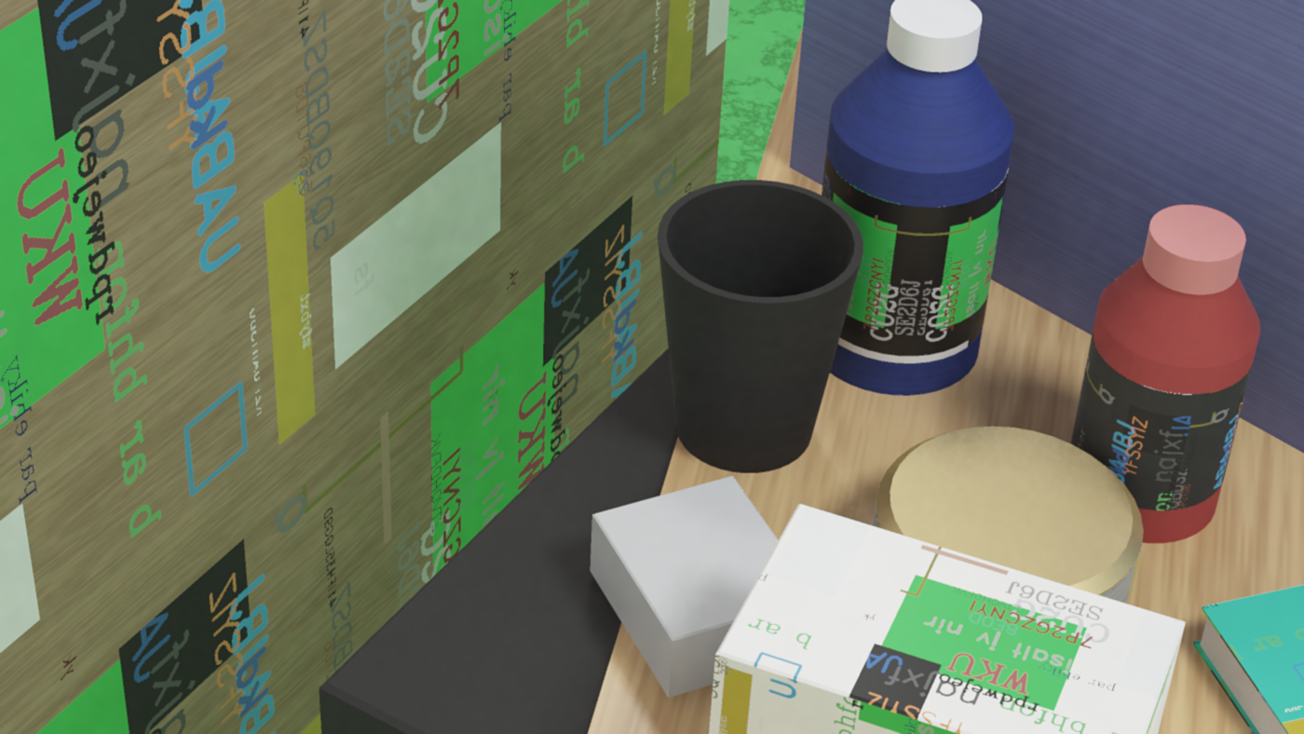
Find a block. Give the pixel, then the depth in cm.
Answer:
(681, 574), 79.7 cm

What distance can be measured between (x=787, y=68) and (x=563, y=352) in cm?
87.1

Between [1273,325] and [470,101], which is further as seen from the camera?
[470,101]

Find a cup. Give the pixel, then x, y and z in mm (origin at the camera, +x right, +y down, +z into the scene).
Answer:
(753, 344), at (33, -7, 828)

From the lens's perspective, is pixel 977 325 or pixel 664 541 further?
pixel 977 325

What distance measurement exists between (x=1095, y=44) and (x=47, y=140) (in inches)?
18.35

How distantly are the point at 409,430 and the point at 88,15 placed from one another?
445mm

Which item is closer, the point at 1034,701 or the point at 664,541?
the point at 1034,701

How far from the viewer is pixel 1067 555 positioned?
2.619 feet

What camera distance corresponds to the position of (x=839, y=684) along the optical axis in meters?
0.69

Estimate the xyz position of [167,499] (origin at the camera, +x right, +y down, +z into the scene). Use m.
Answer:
(-0.243, 0.067, 1.287)

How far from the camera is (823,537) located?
0.74 m

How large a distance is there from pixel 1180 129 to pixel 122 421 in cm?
57.1

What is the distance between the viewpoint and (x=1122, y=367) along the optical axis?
81.9cm

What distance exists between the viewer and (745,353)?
83.1 cm

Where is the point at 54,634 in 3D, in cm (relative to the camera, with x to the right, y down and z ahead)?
(-29.0, 13.0, 124.5)

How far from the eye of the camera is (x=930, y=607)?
0.72m

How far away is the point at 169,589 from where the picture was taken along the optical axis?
132.1cm

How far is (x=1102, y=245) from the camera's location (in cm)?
91.7
